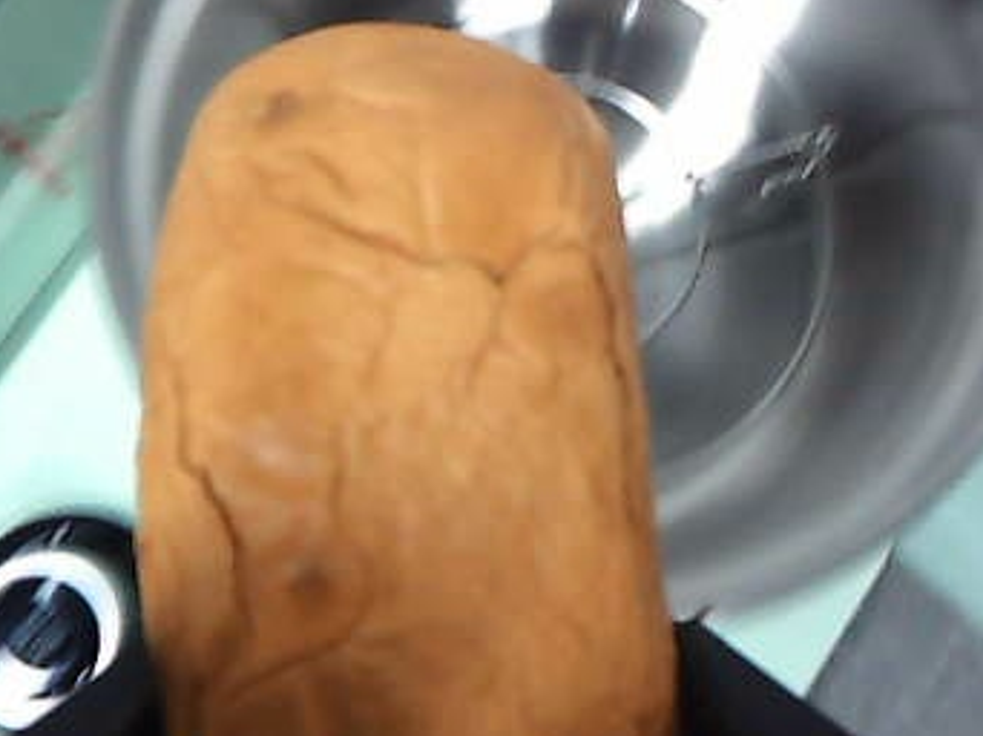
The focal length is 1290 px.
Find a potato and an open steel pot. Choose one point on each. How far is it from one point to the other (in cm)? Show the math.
Potato: at (403, 507), depth ≈ 10.1 cm
Open steel pot: at (857, 104), depth ≈ 23.6 cm
Offset across the image ≈ 9.9 cm
Depth offset = 23.6 - 10.1 = 13.5 cm
Distance = √(offset across the image² + depth offset²) = √(9.9² + 13.5²) = 16.7 cm
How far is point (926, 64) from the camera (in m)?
0.219
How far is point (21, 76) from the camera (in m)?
0.261
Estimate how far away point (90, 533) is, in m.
0.270
